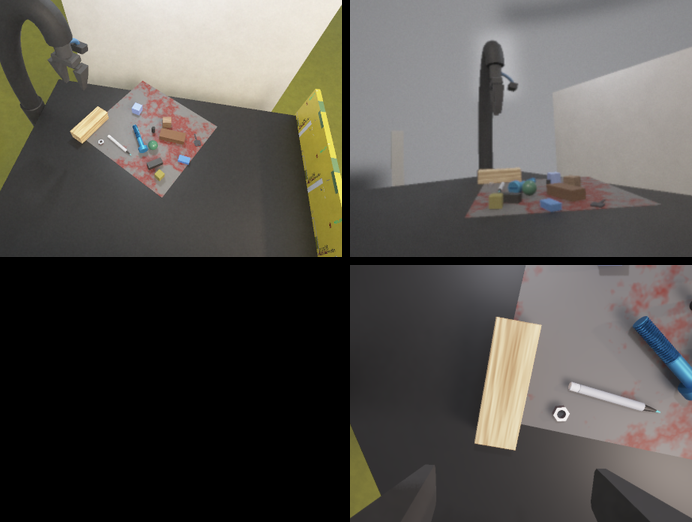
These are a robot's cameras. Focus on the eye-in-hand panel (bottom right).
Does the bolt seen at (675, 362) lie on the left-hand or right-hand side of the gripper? Should be right.
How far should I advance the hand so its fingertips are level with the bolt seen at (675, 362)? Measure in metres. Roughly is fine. 0.22 m along the approach axis.
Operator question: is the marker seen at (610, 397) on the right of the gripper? yes
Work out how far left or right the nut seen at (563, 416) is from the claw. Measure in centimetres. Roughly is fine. Estimate: 9 cm to the right.
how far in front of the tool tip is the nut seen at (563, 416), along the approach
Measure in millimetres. 248 mm ahead.
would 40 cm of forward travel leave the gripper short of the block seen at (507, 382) no
